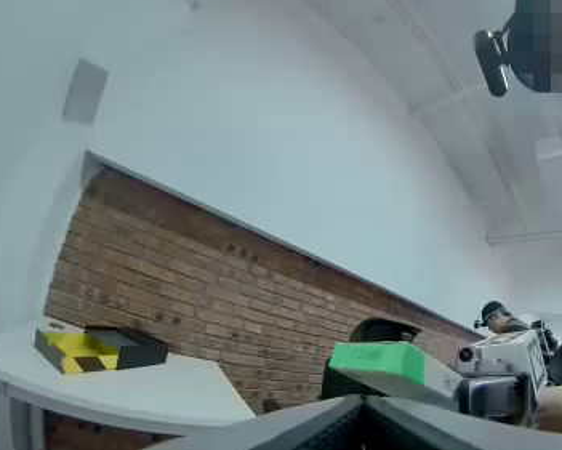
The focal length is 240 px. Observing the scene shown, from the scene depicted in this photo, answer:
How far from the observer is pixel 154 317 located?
3.477ft

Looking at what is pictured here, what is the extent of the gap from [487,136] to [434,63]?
0.960m

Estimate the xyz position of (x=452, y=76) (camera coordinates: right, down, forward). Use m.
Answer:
(1.326, -1.371, 1.639)

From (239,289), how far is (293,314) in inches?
13.78

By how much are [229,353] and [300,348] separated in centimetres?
41.5

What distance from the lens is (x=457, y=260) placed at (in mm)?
2077

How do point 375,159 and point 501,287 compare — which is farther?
point 501,287

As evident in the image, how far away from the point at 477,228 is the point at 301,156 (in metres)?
2.659

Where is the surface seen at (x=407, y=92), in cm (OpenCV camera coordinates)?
(107.1, -129.7, 198.0)

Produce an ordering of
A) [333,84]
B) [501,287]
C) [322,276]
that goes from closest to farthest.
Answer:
[322,276] → [333,84] → [501,287]

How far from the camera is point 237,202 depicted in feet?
3.924

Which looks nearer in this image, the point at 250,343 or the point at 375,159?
the point at 250,343

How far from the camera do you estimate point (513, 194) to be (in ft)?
7.002

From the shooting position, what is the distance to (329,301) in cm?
146.8

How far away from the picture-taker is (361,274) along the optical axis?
56.86 inches

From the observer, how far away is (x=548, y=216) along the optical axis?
6.506 ft

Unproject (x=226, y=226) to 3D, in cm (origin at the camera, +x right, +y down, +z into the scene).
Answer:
(-27.8, 0.5, 129.8)

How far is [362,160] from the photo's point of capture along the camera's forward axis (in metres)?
1.642

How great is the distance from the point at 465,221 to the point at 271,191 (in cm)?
237.7

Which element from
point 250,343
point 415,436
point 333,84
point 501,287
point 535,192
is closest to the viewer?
point 415,436

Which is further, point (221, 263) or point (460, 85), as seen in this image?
point (460, 85)

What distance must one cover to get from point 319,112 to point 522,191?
266.2cm

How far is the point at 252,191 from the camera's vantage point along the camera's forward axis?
123.9 cm
